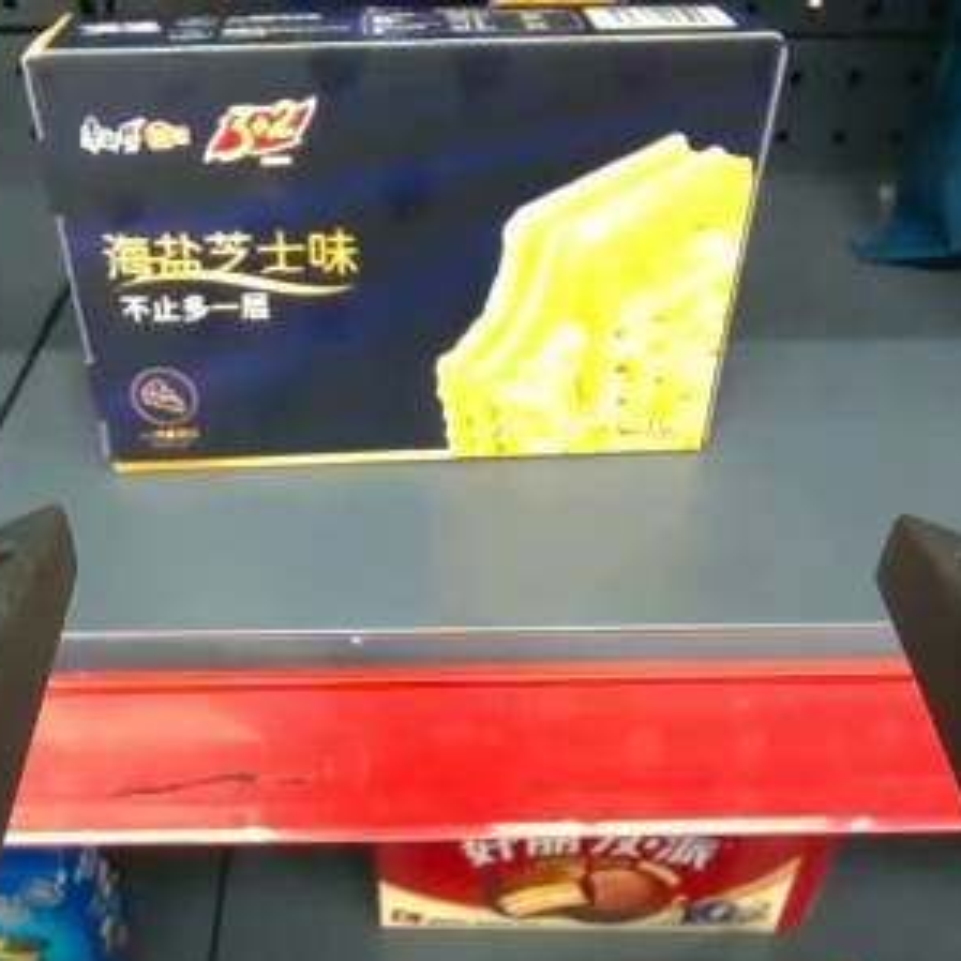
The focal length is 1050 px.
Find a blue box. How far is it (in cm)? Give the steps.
Location: (400, 242)
Endpoints: (62, 245), (749, 221)
Size in the image = sqrt((749 - 62)^2 + (245 - 221)^2) = 687 px
True size: about 15.7 cm
Distance = focal length * true size / size in the image = 1050 * 15.7 / 687 = 24.0 cm
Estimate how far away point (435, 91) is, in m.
0.220
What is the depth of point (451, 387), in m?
0.265
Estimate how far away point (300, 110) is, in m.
0.222
